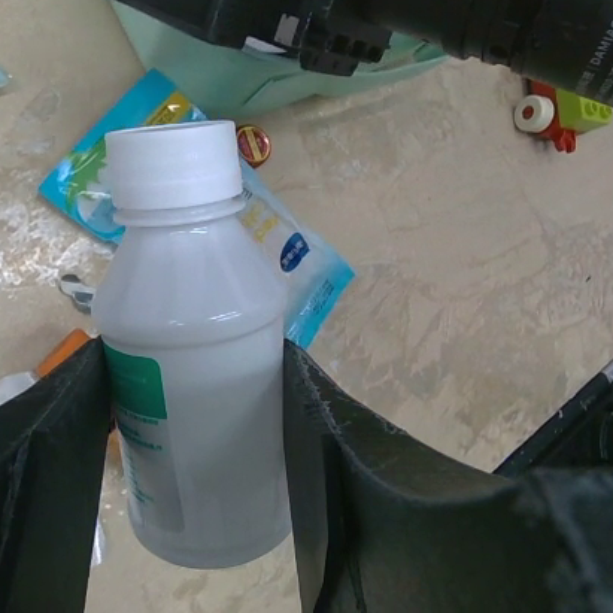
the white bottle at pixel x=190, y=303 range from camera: 12 centimeters.
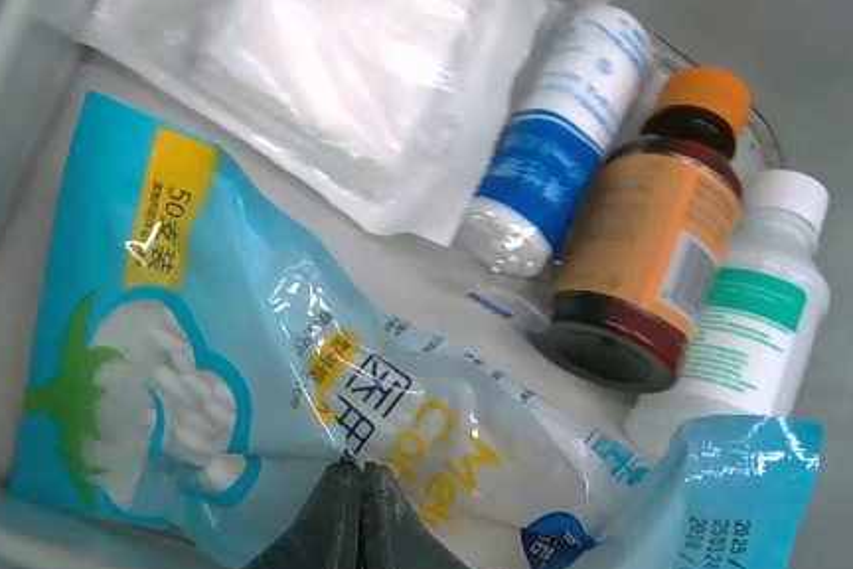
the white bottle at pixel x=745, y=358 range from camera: 23 centimeters.
